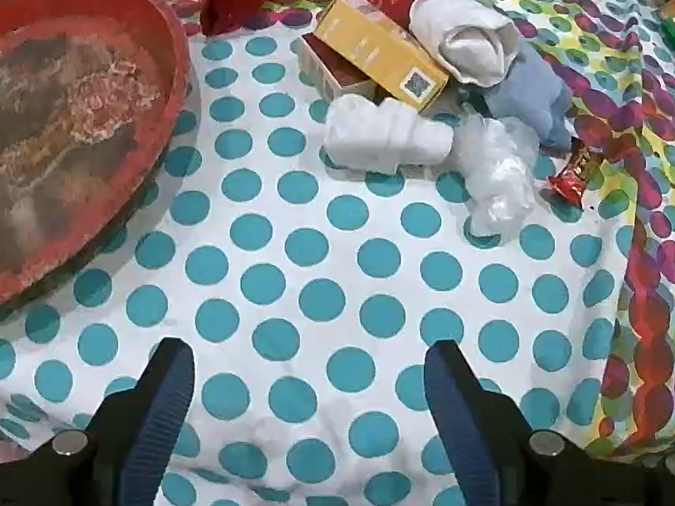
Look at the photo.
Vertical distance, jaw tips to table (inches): 4.4
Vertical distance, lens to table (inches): 9.5
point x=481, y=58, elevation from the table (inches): 2.1
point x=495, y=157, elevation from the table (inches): 1.4
